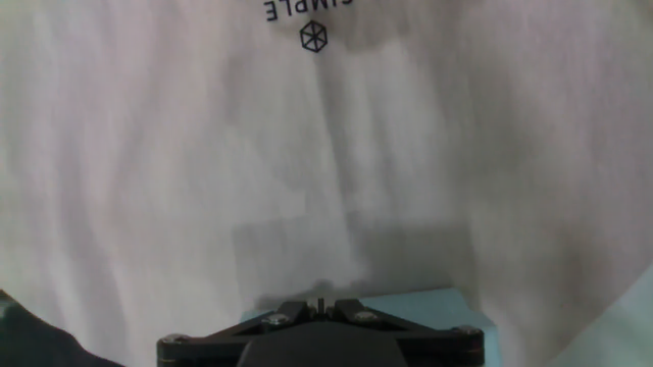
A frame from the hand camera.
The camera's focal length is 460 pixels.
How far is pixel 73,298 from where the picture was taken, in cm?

~31.5 cm

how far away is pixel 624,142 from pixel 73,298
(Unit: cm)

~37.7 cm

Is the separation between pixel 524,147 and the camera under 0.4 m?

yes

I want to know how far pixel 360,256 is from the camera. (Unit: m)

~0.309 m

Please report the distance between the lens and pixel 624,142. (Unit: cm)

~29.4 cm

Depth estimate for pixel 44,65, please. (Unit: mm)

~286 mm

